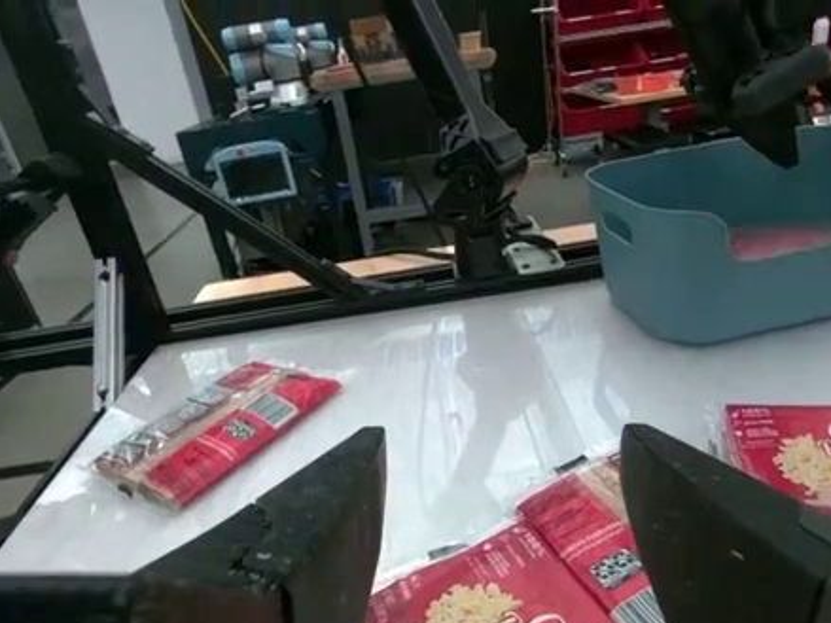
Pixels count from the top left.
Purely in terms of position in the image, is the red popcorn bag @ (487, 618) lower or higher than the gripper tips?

The red popcorn bag @ (487, 618) is lower in the image.

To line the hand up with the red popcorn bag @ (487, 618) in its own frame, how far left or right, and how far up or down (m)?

To line the gripper up with the red popcorn bag @ (487, 618) in its own frame, it should move 0.01 metres to the right and 0.16 metres down.

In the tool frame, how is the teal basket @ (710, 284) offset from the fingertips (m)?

In the end effector's own frame, reaching the teal basket @ (710, 284) takes a move of 0.19 metres to the right, 0.06 metres down and 0.34 metres forward.

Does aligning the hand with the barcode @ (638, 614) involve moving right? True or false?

true

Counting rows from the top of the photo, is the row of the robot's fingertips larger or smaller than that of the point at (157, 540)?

The row number is smaller for the robot's fingertips.

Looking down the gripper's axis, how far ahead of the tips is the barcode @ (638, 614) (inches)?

Roughly 5 inches.

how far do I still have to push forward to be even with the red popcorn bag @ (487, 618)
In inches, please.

Around 5 inches to go.

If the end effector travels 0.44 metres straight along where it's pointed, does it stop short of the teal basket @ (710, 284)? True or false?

false

